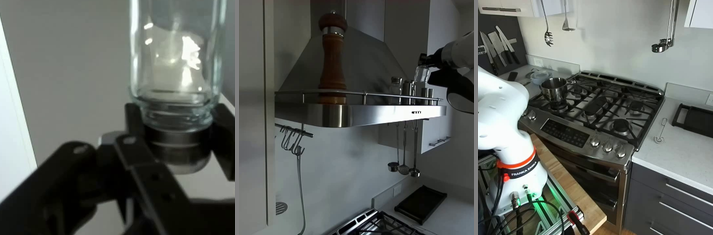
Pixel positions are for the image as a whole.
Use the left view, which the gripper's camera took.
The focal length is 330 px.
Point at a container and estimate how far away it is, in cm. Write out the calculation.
Location: (180, 29)
Opposite edges: (130, 60), (221, 65)
Span in the image = sqrt((221 - 130)^2 + (65 - 60)^2) = 91 px
Real span: about 4.1 cm
Distance from the camera = focal length * real span / span in the image = 330 * 4.1 / 91 = 14.9 cm
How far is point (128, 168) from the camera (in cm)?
10.5
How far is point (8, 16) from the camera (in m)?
0.418
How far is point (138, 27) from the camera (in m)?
0.148
